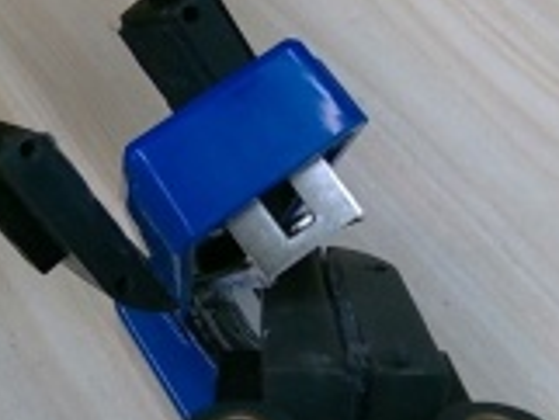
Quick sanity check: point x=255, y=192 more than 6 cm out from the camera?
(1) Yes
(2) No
1
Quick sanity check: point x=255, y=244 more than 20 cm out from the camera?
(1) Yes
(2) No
2
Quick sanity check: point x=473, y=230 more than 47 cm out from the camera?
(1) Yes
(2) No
2
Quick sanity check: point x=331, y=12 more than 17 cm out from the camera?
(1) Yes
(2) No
1
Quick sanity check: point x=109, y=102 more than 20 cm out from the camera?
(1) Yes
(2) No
1
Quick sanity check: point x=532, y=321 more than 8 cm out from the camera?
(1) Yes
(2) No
1
